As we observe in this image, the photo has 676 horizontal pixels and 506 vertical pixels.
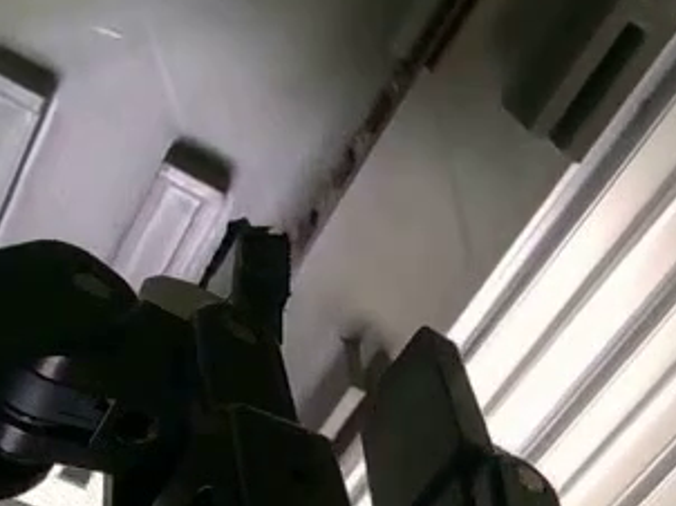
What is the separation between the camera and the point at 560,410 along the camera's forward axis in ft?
0.878

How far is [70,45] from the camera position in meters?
0.211

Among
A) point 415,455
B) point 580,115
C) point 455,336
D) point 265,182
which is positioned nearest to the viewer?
point 415,455

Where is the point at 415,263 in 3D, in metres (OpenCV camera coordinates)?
(0.020, 0.003, 0.237)

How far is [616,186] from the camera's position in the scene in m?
0.240

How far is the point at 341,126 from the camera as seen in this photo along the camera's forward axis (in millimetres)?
222

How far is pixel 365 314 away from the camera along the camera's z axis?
0.794 ft

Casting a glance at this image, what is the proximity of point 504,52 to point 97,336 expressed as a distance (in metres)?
0.145

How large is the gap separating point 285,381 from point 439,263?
132mm

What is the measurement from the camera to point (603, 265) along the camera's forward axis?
249 mm

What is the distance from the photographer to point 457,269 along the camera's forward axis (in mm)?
239

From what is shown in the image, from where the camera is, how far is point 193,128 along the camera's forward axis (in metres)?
0.220

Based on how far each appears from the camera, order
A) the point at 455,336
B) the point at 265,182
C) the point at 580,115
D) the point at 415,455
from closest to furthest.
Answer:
the point at 415,455 → the point at 580,115 → the point at 265,182 → the point at 455,336

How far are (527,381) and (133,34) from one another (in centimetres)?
14.6

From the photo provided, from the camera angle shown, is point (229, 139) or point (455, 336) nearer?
point (229, 139)

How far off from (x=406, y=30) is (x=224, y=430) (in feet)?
0.415

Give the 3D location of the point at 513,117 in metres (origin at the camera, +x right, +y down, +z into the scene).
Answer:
(0.043, -0.033, 0.224)

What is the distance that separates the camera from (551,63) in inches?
8.25

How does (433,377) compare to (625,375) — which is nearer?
(433,377)

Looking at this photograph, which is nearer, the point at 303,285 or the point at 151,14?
the point at 151,14

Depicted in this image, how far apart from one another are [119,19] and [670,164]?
0.143 metres

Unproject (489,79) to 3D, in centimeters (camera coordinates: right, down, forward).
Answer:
(3.6, -4.1, 22.0)
